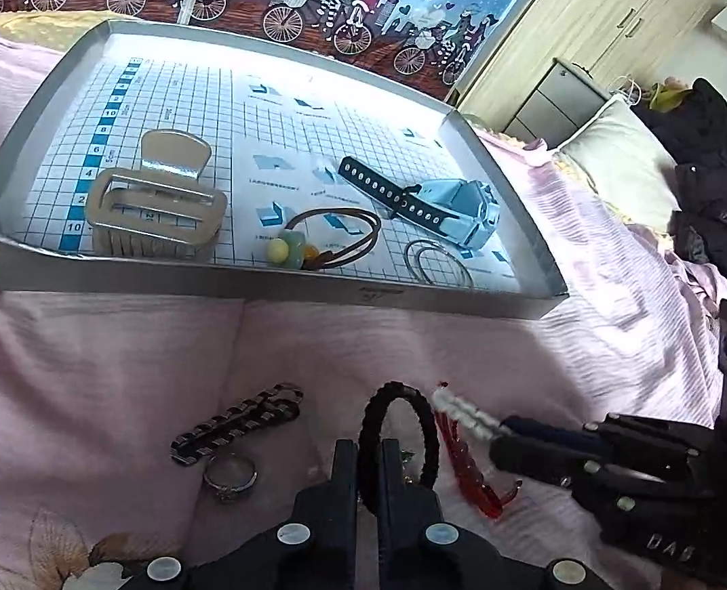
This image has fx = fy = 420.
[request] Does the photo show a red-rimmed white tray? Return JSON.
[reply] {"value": false}
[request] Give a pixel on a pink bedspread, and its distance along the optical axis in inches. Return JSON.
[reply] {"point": [20, 376], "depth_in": 4.3}
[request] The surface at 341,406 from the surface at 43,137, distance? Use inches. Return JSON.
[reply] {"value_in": 8.6}
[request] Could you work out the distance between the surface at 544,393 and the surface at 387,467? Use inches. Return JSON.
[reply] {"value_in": 7.0}
